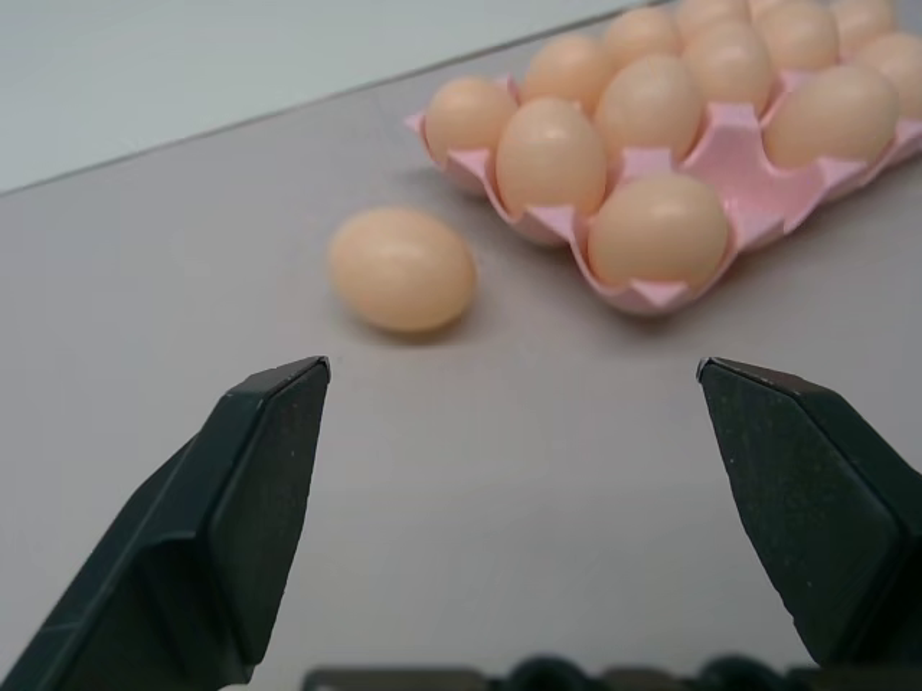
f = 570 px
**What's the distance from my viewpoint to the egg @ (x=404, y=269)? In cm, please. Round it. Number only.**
17

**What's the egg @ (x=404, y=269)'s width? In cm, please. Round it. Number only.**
5

